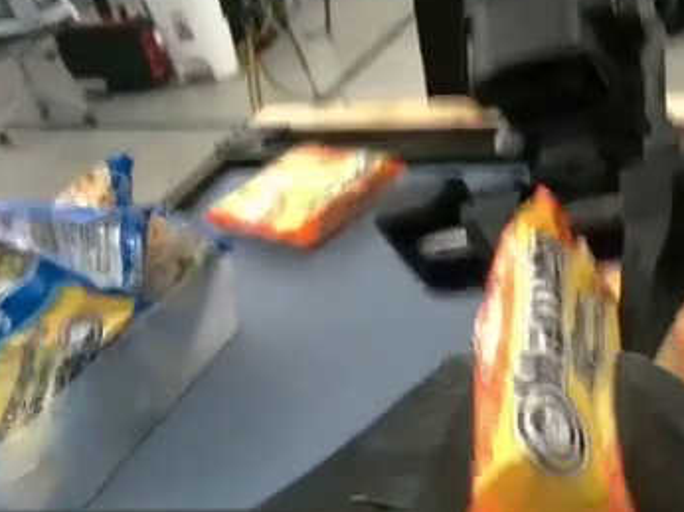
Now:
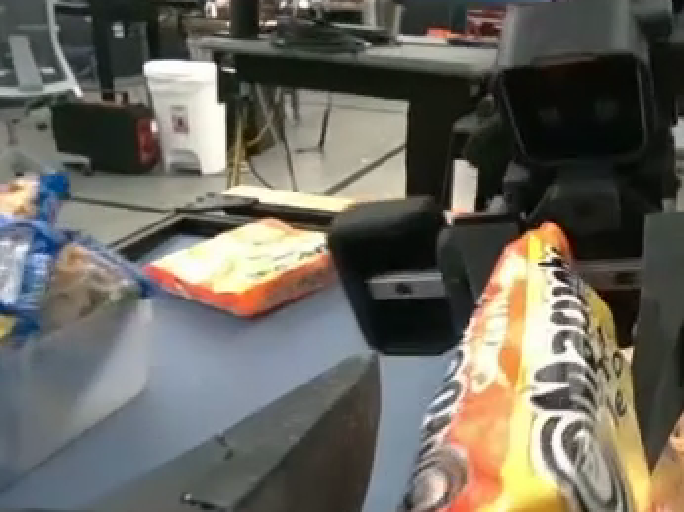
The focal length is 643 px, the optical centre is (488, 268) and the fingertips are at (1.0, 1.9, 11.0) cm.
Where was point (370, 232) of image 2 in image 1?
[407, 217]
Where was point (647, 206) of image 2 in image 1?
[629, 147]
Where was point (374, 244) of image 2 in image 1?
[412, 224]
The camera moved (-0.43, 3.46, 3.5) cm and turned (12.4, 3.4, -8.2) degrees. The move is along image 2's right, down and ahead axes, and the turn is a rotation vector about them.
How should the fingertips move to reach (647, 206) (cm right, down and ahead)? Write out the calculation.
In image 1: (629, 147)
Lens distortion: small
Without the rotation = (629, 147) rotated by (-12.4, -3.4, 8.2) degrees = (593, 306)
Shift in y = 306 − 206 = 100 px
Pixels from centre = 306 − 268 = 38 px
Depth = (focal length × move down − pixels from centre × move ahead) / shift = (643 × 3.46 − 38 × 3.5) / 100 = (2224.78 − 133) / 100 = 2091.78 / 100 = 20.9 cm
Right of the camera = (x − centre x) × depth / focal length = (647 − 488) × 20.9 / 643 = 5.2 cm
Down from the camera = (y − centre y) × depth / focal length = (206 − 268) × 20.9 / 643 = -2.0 cm
From the fingertips = (right, down, depth) − fingertips = (5.2, -2.0, 20.9) − (1.0, 1.9, 11.0) = (4.2, -3.9, 9.9) cm
If I closed now, would that point be between the fingertips? no
